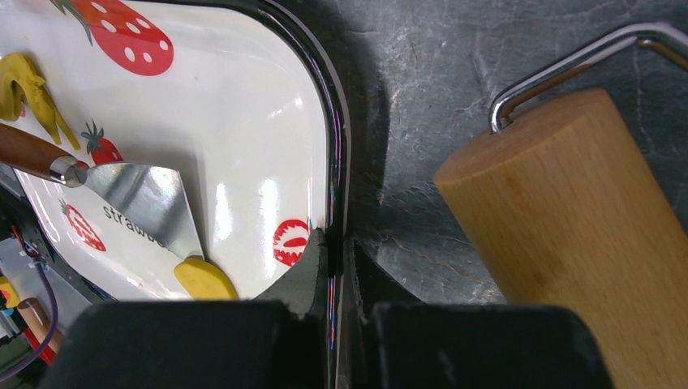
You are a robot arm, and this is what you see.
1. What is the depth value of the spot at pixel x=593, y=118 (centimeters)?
It's 6.4 centimeters away.
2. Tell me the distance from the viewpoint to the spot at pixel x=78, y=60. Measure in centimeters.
Somewhere near 20.0 centimeters.
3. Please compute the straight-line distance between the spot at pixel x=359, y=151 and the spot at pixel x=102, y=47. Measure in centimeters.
About 15.3 centimeters apart.
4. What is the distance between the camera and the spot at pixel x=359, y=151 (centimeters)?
About 13.0 centimeters from the camera.
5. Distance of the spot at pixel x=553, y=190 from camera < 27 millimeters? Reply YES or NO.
NO.
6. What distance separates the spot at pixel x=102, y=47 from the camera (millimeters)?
Maybe 180 millimeters.
